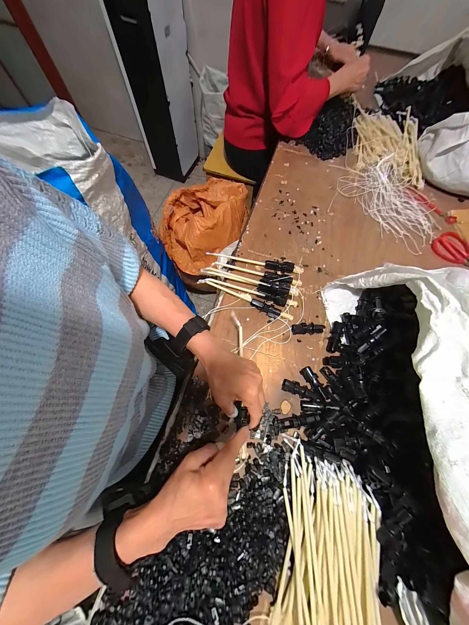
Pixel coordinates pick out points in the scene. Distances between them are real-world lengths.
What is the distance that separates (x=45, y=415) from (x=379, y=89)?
1.32m

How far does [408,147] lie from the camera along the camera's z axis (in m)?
0.60

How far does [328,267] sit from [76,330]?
50.9 cm

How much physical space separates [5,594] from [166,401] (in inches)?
8.93

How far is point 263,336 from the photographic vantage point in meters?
0.44

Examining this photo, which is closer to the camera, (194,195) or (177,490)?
(177,490)

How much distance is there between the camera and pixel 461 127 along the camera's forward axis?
522 millimetres

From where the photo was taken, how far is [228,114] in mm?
733

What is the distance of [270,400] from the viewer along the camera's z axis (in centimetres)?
39.7

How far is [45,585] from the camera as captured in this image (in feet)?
0.69

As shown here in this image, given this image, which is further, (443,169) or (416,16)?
(416,16)

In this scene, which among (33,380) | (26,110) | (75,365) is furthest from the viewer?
(26,110)

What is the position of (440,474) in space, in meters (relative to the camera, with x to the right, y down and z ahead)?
(0.227, 0.178, 0.231)

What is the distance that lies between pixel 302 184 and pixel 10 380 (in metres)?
0.71

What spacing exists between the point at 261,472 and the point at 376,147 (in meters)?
0.90

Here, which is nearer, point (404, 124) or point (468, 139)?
point (468, 139)

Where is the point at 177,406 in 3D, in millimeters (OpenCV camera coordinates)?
(-103, 170, 376)

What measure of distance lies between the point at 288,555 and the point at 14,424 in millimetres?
408

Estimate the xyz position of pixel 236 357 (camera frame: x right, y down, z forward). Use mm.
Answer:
(3, 69, 322)

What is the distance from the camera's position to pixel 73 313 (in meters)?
0.18

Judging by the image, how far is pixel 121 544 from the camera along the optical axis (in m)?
0.22

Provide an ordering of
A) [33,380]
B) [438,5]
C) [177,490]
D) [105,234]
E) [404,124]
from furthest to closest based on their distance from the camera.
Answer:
[438,5]
[404,124]
[105,234]
[177,490]
[33,380]

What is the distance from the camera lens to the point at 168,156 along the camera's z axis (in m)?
1.32
